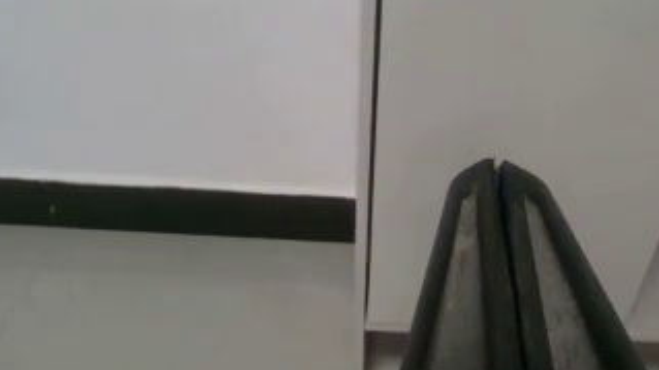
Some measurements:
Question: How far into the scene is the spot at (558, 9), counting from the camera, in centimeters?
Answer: Depth: 41.1 centimeters.

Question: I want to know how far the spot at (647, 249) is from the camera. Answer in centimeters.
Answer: Roughly 52.9 centimeters.

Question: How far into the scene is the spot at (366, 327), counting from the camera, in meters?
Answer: Somewhere near 0.596 meters.

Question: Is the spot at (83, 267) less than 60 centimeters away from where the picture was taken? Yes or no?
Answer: No

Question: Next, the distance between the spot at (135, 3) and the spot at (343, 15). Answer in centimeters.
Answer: Roughly 21.6 centimeters.

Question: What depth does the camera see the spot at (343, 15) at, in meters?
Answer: Roughly 0.721 meters from the viewpoint.

